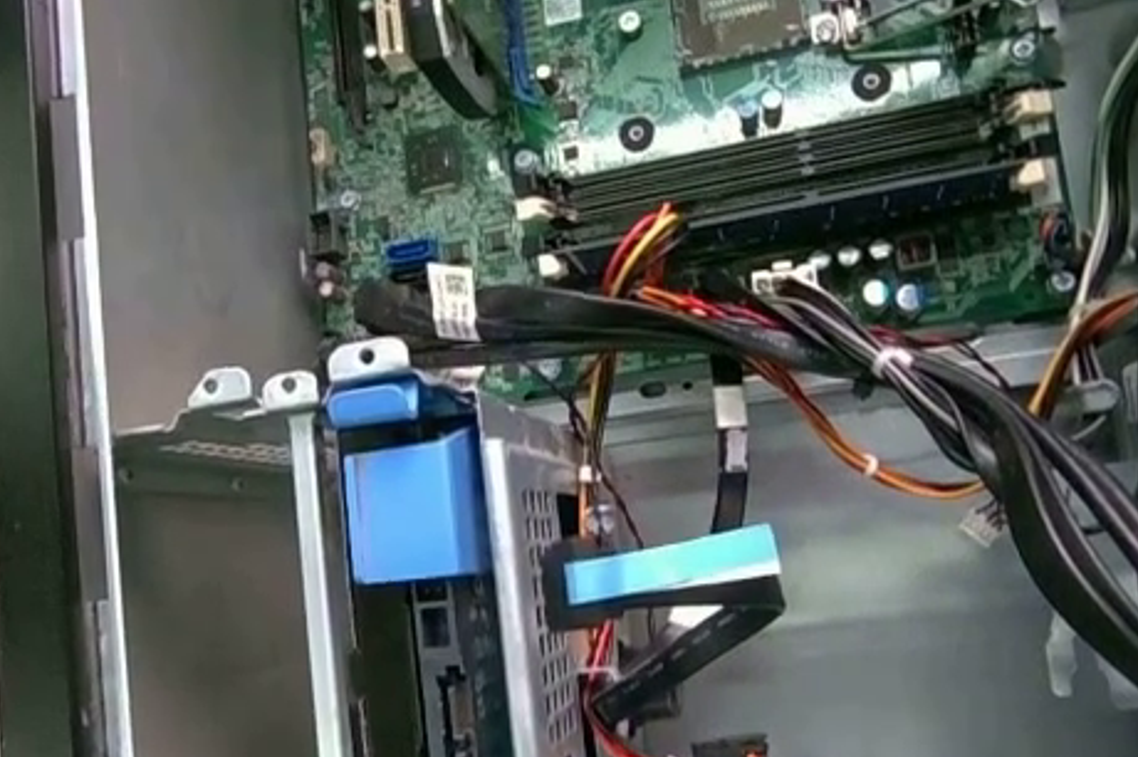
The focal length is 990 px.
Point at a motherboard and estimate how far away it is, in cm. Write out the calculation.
Position in the image: (797, 55)
Endpoints: (309, 102), (1048, 88)
Apparent size = sqrt((1048 - 309)^2 + (102 - 88)^2) = 739 px
True size ≈ 24.4 cm
Depth = focal length * true size / apparent size = 990 * 24.4 / 739 = 32.7 cm
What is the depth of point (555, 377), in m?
0.328
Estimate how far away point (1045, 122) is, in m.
0.281
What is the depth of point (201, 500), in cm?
27.3
